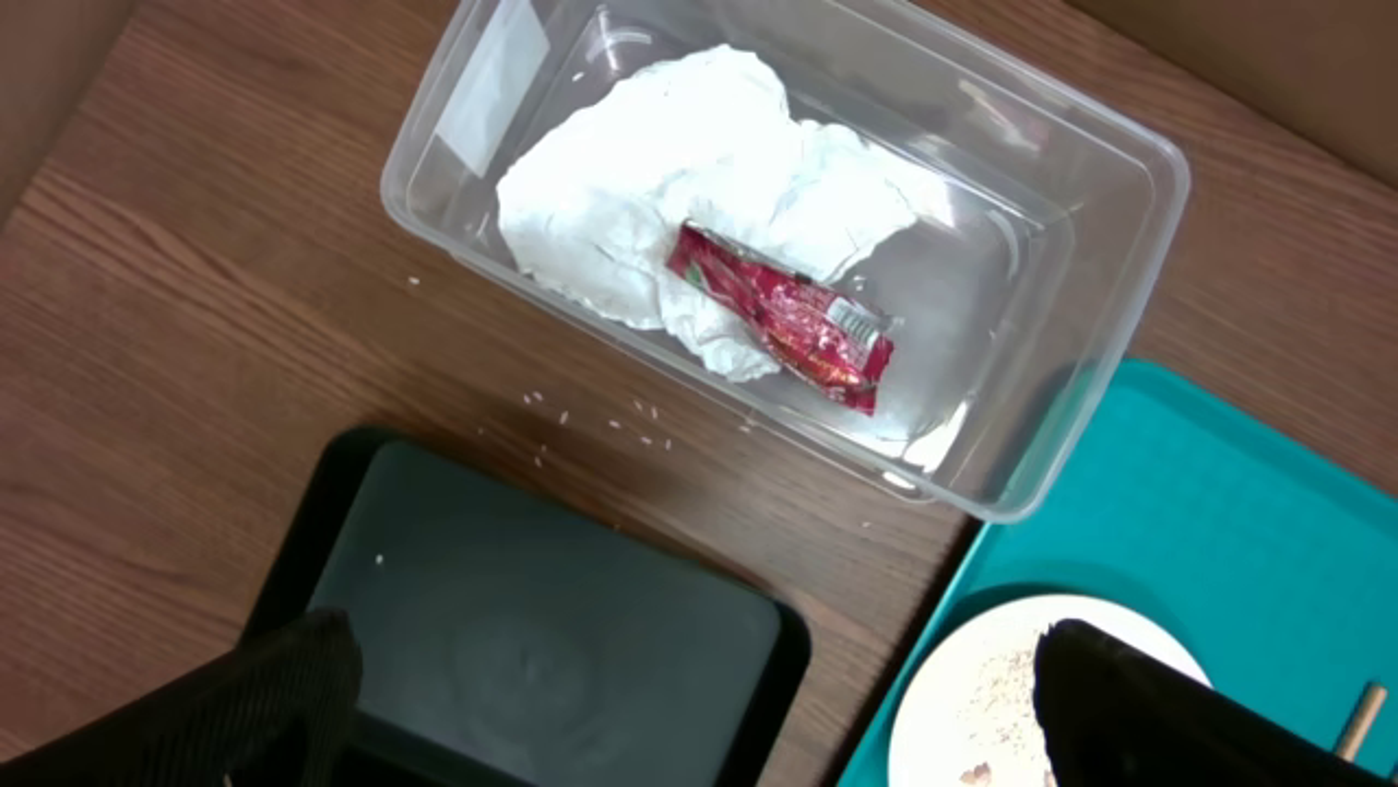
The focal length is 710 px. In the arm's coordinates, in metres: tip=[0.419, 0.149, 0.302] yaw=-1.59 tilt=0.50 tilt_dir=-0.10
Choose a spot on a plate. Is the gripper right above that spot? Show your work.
Plate: at (957, 731)
Going straight down, the gripper lands at: (676, 480)
Gap right in the picture ≈ 0.158 m
Gap up in the picture ≈ -0.138 m
Picture right, in the arm's axes = (cos(yaw), sin(yaw)) = (cos(-1.59), sin(-1.59)) = (-0.019, -1.000)
Picture up, in the arm's axes = (-sin(yaw), cos(yaw)) = (1.000, -0.019)
Move = gap right * picture right + gap up * picture up = 0.158 * (-0.019, -1.000) + (-0.138) * (1.000, -0.019) = (-0.141, -0.155) m
Target = tip + move = (0.419, 0.149) + (-0.141, -0.155) = (0.278, -0.006) m
Length of the move = sqrt((-0.141)^2 + (-0.155)^2) = 0.210 m
Lined up (within 0.02 m)? 0.210 >= 0.02, so no
